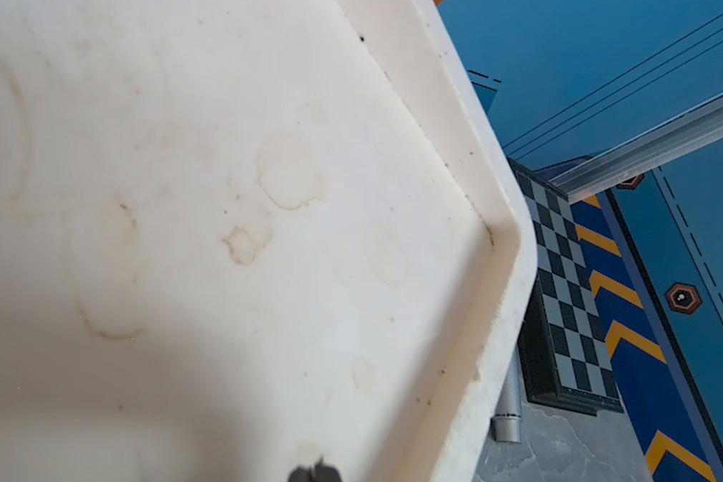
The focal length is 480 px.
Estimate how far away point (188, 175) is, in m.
0.12
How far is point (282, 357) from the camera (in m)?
0.13
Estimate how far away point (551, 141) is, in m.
0.69
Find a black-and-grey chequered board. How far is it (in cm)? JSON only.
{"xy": [564, 277], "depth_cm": 68.5}
